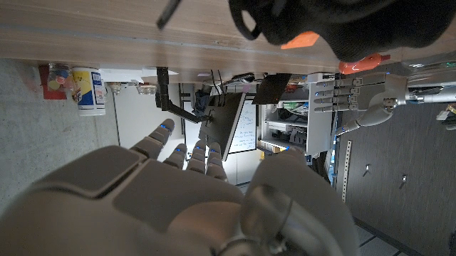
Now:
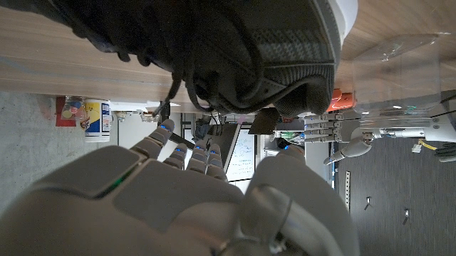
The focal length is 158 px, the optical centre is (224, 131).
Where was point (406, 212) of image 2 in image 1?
[403, 178]
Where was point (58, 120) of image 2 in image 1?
[45, 92]
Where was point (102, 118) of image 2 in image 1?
[95, 89]
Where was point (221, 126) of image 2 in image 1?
[224, 96]
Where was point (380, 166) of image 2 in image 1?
[383, 134]
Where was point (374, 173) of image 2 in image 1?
[376, 141]
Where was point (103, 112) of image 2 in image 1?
[95, 82]
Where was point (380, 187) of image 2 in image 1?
[380, 155]
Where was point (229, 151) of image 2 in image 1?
[234, 122]
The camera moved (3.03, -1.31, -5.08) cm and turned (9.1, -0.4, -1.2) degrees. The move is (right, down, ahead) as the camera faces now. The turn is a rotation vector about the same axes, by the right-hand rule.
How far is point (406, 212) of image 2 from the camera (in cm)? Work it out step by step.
Match in image 1: (403, 178)
Lens distortion: small, but non-square pixels can throw off triangulation
Depth by eye ≈ 146.2 cm
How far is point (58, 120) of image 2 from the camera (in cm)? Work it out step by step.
Match in image 1: (45, 92)
Lens distortion: small
Without the rotation = (45, 92) rotated by (-9.1, 0.4, 1.2) degrees = (53, 114)
Parallax in y = 114 - 120 = -6 px, too small to triangulate
Depth by eye ≈ 78.4 cm
